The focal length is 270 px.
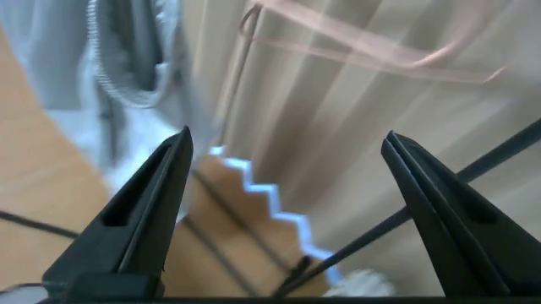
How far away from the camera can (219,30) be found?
821mm

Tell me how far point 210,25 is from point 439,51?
0.621 metres

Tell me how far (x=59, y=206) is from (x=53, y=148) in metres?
0.284

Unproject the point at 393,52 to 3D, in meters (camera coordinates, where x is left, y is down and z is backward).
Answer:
(-0.244, -0.195, -0.532)

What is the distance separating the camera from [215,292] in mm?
967

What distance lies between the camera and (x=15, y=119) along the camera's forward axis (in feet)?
3.872

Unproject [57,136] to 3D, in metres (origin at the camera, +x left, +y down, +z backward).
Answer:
(0.928, -0.071, -1.191)

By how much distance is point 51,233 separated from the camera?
3.134 ft

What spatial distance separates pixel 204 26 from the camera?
83.5cm

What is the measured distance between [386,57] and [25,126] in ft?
4.731

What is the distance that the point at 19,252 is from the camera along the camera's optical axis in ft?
2.961

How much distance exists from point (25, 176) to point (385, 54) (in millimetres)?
1324

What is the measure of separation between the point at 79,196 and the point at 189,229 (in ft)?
1.522

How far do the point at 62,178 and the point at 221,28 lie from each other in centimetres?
88.8

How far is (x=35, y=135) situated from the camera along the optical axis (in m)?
1.167

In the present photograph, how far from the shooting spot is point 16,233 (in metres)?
0.928

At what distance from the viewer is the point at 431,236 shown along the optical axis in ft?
0.374

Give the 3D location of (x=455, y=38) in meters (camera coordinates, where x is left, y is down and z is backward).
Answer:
(-0.308, -0.189, -0.447)
